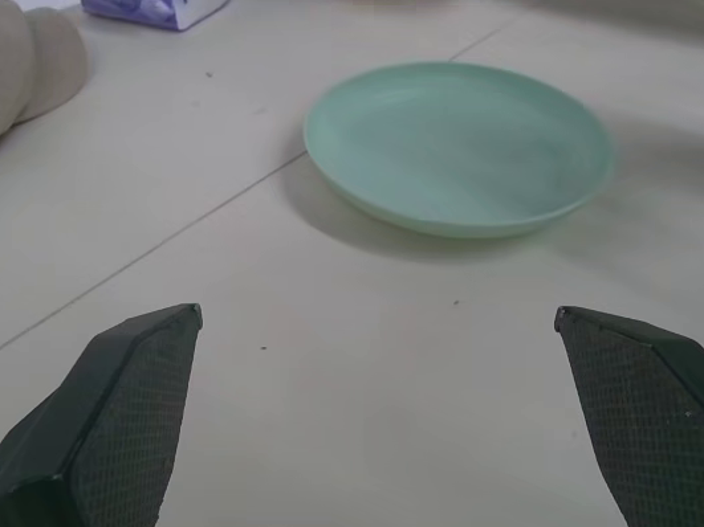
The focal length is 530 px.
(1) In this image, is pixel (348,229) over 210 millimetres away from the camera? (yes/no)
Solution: yes
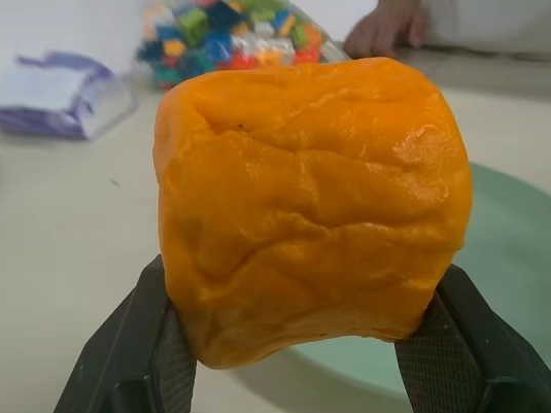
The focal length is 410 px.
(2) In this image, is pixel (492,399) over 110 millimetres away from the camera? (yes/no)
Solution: no
